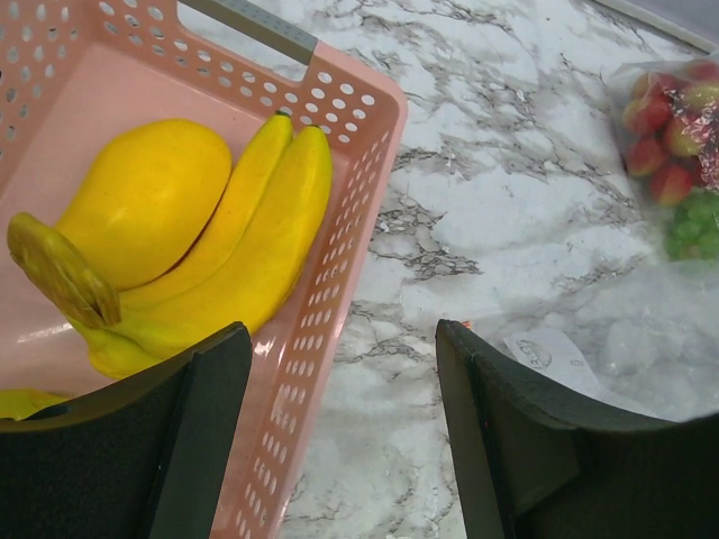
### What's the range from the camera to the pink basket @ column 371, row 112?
about 0.283 m

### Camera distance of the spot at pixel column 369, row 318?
about 0.324 m

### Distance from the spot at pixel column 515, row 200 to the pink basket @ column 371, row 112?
about 0.174 m

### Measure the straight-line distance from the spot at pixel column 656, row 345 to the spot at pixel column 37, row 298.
about 0.503 m

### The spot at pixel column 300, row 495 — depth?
about 0.285 m

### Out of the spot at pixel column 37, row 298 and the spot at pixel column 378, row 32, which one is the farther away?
the spot at pixel column 378, row 32

